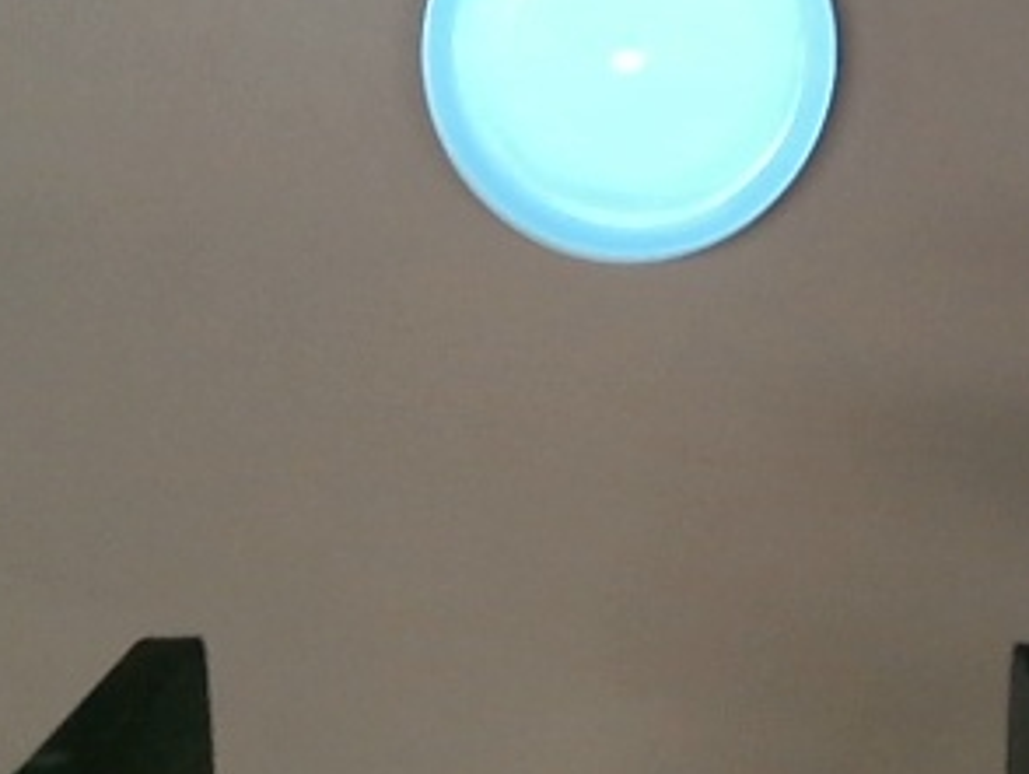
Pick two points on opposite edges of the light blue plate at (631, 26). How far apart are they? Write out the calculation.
Real size ~ 18.4 cm
Opposite edges: (425, 50), (834, 50)
Apparent size = 834 - 425 = 409 px
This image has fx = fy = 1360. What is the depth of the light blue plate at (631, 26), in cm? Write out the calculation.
Distance = focal length * real size / apparent size = 1360 * 18.4 / 409 = 61.2 cm
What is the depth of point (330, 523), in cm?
66.3
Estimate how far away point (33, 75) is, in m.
0.646
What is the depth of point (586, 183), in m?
0.627
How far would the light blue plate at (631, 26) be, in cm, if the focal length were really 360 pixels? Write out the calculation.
Distance = focal length * real size / apparent size = 360 * 18.4 / 409 = 16.2 cm
